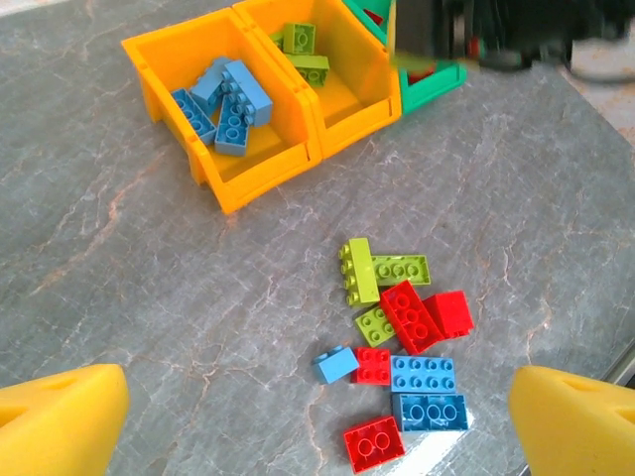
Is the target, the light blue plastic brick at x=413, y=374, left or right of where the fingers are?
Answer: right
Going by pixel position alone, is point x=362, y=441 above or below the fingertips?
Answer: below
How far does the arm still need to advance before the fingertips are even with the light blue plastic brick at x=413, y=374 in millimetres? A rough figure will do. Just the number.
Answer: 201
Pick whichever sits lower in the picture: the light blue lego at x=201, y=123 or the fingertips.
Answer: the fingertips
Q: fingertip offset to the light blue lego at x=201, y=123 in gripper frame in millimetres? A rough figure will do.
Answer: left 125, up 2 and forward 358
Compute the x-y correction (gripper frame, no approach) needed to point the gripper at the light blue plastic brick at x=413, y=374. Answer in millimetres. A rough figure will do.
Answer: right 88 and down 197
